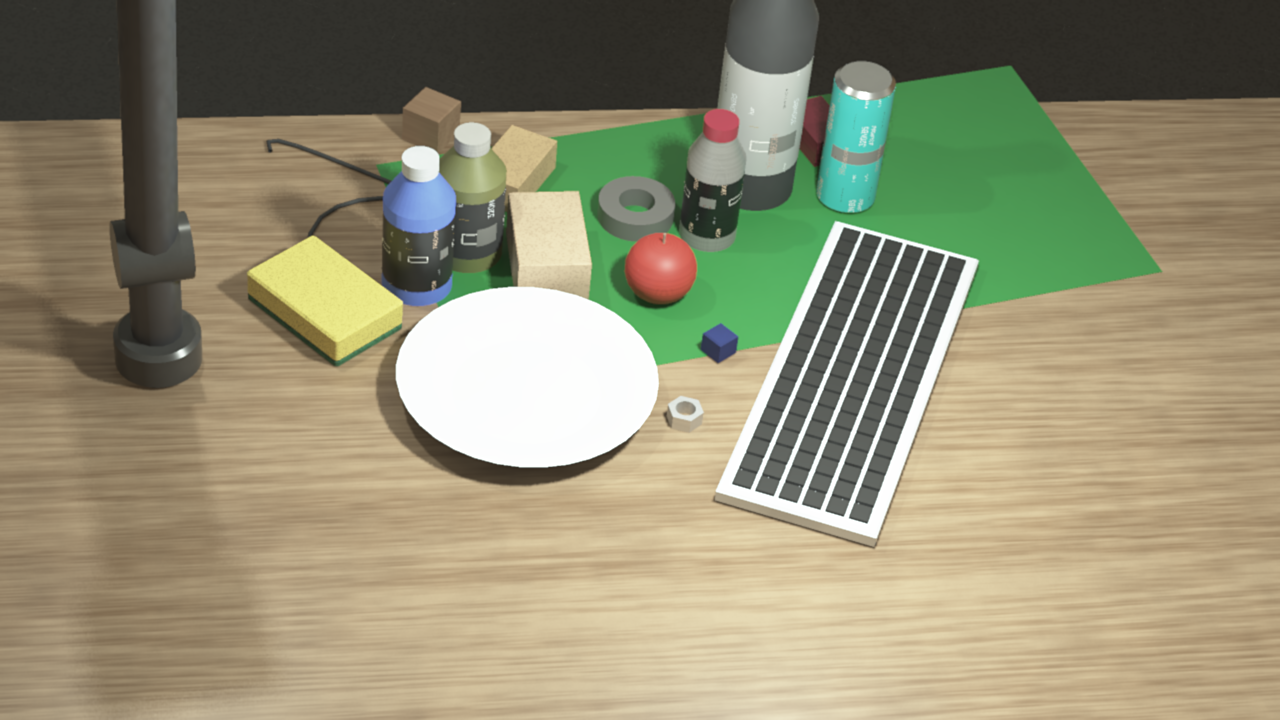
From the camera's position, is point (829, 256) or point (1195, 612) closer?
point (1195, 612)

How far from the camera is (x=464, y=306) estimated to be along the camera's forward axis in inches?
85.79

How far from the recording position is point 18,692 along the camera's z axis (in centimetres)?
187.1

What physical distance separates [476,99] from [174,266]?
1684 millimetres

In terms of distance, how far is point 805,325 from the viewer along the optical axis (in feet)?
7.22

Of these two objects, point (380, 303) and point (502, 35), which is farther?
point (502, 35)

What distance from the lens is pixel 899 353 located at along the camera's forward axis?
2185 millimetres

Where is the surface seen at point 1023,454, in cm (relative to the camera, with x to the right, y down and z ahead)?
(31.1, 7.7, 213.4)

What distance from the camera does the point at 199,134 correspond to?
235.1cm

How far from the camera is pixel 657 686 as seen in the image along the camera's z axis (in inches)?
75.72

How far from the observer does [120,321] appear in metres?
2.11

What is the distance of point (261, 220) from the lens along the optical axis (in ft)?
7.45

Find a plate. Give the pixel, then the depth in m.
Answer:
(527, 377), 2.147 m

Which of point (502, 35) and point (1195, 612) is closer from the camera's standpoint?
point (1195, 612)

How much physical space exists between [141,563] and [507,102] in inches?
71.01

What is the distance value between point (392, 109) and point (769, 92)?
148.8 centimetres

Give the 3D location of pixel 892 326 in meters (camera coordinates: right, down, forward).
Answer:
(0.212, -0.028, 2.210)

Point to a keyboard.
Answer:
(849, 384)

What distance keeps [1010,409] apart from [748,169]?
32.3 centimetres
